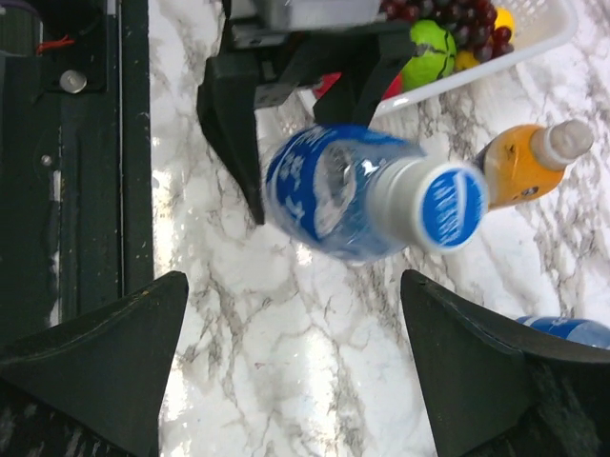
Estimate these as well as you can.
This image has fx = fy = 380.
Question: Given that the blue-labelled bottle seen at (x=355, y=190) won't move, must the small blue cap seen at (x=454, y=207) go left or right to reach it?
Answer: Left.

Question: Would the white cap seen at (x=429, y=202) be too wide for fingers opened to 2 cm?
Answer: Yes.

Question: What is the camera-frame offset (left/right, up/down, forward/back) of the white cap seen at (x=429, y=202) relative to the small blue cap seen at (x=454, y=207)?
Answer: Left: 0.8 cm / up: 0.1 cm / back: 0.2 cm.

